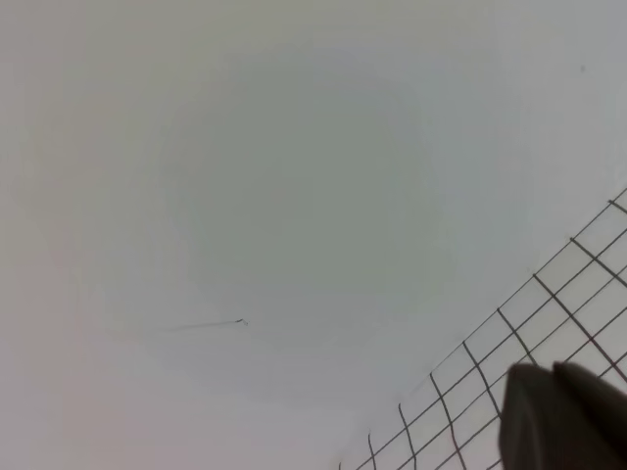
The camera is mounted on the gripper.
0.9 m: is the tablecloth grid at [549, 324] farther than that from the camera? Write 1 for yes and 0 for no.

0

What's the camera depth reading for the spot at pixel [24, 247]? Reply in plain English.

Along the camera's viewing axis, the spot at pixel [24, 247] is 0.553 m out.

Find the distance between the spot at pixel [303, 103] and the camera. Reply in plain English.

The distance between the lens and the spot at pixel [303, 103] is 0.512 m.

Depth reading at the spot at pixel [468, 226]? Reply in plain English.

The depth of the spot at pixel [468, 226] is 0.558 m.

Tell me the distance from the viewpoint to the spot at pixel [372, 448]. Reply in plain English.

In this image, the depth of the spot at pixel [372, 448] is roughly 0.594 m.

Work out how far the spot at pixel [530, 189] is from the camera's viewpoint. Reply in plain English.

The estimated depth of the spot at pixel [530, 189] from the camera is 0.545 m.

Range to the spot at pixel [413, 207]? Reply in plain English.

From where the picture was taken, the spot at pixel [413, 207] is about 0.551 m away.

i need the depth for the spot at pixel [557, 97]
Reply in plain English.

Measured from the camera, the spot at pixel [557, 97] is 0.514 m away.

